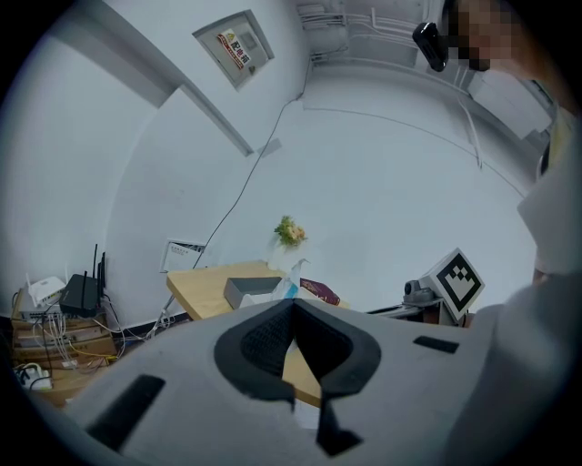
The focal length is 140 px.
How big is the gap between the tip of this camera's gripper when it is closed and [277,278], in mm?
456

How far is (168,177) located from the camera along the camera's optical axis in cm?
54.0

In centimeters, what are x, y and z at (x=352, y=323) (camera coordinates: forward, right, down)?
(6.3, 3.3, 5.0)

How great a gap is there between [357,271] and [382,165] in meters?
0.71

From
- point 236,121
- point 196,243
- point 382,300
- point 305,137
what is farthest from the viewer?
point 305,137

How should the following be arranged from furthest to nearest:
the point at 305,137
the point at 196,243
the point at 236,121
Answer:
the point at 305,137, the point at 196,243, the point at 236,121

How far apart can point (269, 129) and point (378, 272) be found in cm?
131.2

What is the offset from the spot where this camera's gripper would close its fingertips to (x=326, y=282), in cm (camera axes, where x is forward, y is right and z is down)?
(64.1, 19.7, 23.7)

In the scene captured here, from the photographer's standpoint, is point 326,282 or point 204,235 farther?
point 204,235

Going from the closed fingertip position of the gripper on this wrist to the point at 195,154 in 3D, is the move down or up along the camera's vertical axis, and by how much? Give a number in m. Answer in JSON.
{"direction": "up", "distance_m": 0.493}

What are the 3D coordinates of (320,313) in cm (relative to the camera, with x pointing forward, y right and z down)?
(8.4, 2.0, 5.5)

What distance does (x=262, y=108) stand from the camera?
81.5 cm

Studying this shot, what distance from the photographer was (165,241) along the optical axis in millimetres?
632

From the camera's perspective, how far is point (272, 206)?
940 millimetres

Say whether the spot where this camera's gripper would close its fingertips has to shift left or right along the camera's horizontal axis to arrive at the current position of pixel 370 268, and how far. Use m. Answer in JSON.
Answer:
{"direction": "right", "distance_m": 0.435}

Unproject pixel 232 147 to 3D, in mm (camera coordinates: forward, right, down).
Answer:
(821, -408, -585)

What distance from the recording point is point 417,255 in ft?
2.03

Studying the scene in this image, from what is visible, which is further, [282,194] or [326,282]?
[282,194]

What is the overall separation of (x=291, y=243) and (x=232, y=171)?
2.231ft

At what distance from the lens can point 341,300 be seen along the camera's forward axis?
696 millimetres

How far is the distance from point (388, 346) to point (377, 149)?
1123mm

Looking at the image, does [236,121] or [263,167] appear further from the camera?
[263,167]

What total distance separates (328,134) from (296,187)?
526mm

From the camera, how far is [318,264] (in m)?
0.78

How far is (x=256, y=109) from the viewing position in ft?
2.56

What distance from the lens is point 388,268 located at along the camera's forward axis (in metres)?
0.66

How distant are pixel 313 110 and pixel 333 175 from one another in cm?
75.7
